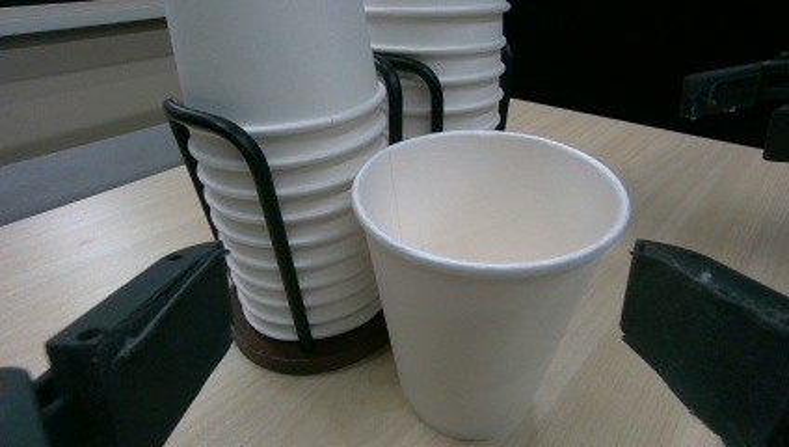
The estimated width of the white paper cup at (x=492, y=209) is 0.075m.
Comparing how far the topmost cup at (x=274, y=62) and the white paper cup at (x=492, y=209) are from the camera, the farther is the white paper cup.
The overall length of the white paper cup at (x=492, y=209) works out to 0.111m.
